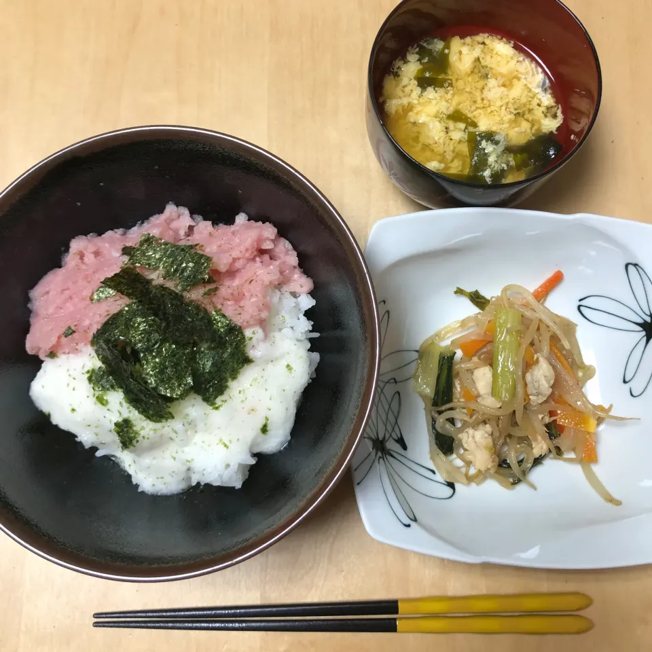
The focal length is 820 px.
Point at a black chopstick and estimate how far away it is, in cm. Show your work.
Position in the image: (375, 624)
Edges: (93, 624), (592, 624)
Size in the image = 592 - 93 = 499 px
Physical size: about 22.0 cm
Distance = focal length * physical size / size in the image = 820 * 22.0 / 499 = 36.2 cm
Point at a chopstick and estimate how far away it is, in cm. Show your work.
Position in the image: (375, 606)
Edges: (93, 617), (589, 600)
Size in the image = sqrt((589 - 93)^2 + (617 - 600)^2) = 496 px
Physical size: about 22.0 cm
Distance = focal length * physical size / size in the image = 820 * 22.0 / 496 = 36.4 cm
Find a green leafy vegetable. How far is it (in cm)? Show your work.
Position in the image: (444, 397)
Edges: (444, 454), (447, 348)
Size in the image = sqrt((447 - 444)^2 + (454 - 348)^2) = 106 px
Physical size: about 5.1 cm
Distance = focal length * physical size / size in the image = 820 * 5.1 / 106 = 39.5 cm
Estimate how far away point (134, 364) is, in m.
0.336
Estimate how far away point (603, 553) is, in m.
0.362
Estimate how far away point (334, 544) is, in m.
0.373
